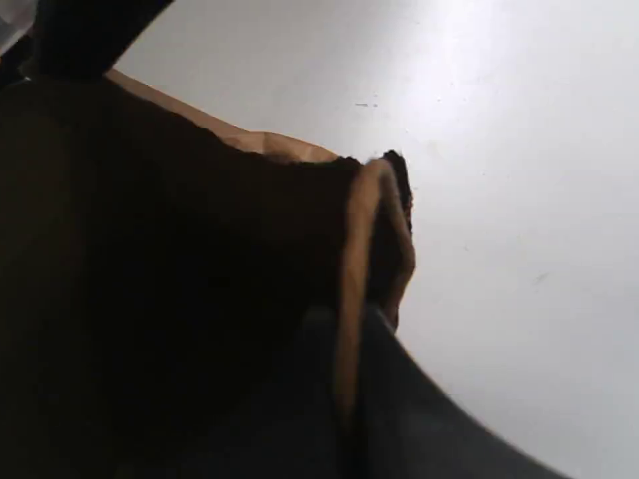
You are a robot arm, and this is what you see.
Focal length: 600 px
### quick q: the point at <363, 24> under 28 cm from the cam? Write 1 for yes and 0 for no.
0

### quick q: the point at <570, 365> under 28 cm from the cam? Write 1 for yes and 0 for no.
0

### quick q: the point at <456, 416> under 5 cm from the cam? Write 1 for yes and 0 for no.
0

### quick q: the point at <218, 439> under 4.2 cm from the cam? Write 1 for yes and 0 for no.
0

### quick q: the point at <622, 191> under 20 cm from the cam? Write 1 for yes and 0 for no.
0

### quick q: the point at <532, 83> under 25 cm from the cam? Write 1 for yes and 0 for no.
0

